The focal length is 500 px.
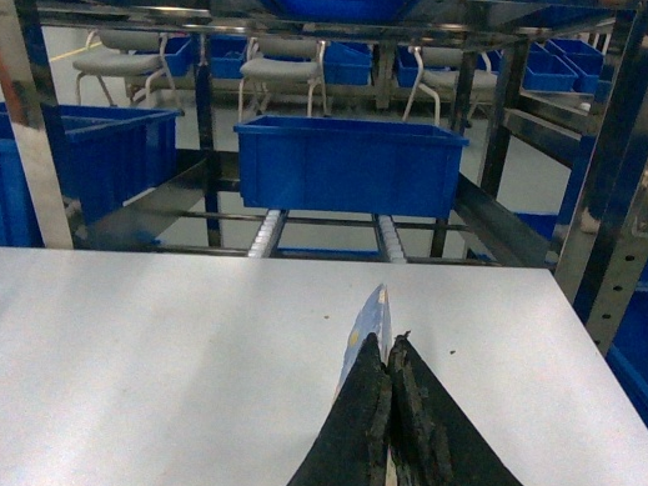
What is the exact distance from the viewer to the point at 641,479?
37.0cm

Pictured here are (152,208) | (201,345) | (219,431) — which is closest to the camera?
(219,431)

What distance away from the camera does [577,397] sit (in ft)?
1.435

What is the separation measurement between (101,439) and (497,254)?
0.693 metres

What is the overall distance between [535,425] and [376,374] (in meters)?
0.390

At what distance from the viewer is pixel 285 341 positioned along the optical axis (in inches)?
19.44

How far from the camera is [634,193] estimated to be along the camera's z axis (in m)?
0.583

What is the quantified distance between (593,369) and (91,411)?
45.0 centimetres

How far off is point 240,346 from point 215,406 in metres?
0.076

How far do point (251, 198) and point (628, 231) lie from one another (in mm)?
689

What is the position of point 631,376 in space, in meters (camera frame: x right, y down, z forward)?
(0.491, 0.214, 0.784)

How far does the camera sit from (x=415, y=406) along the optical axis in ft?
0.252

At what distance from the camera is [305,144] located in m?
0.989

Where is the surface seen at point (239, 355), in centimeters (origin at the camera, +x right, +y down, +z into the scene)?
(-7.9, 10.6, 47.7)

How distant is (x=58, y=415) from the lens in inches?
16.31

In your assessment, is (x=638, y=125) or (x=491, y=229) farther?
(x=491, y=229)

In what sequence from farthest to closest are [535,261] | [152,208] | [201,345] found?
[152,208]
[535,261]
[201,345]

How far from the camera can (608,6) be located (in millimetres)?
462

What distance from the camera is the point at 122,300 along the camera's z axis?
1.797 ft

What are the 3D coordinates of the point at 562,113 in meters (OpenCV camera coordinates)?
(0.454, -0.247, 0.928)

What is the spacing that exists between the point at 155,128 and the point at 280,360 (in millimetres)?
841

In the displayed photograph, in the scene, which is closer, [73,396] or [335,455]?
[335,455]
